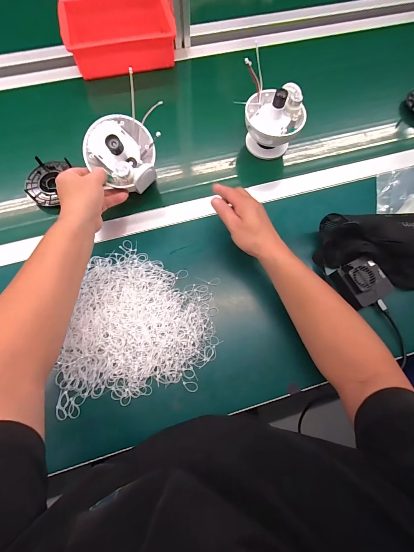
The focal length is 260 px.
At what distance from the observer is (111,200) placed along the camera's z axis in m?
0.451

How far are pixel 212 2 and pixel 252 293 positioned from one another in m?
1.335

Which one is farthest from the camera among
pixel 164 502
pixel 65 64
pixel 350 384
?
pixel 65 64

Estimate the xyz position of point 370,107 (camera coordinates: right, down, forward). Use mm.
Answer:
(404, -417, 636)

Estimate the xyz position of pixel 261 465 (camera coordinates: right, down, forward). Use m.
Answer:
(0.055, 0.189, 0.256)

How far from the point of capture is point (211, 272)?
18.53 inches

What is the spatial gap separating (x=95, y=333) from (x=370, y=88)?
837 millimetres

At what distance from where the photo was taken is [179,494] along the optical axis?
0.230 metres

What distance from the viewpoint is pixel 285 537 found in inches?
7.25

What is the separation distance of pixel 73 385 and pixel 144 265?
0.729 ft

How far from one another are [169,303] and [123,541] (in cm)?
28.6

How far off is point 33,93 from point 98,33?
0.718 ft

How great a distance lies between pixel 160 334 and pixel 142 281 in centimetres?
9.8

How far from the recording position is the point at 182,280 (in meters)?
0.461

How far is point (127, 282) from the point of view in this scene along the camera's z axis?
43.7 centimetres

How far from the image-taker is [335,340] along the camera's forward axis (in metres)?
0.345

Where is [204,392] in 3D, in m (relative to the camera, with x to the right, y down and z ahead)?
(-0.004, 0.186, 0.409)

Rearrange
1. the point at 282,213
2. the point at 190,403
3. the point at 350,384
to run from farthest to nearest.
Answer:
the point at 282,213, the point at 190,403, the point at 350,384

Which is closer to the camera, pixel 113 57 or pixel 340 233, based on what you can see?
pixel 340 233

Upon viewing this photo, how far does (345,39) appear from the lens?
669mm

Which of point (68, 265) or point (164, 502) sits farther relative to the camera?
point (68, 265)

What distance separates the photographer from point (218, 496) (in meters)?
0.223
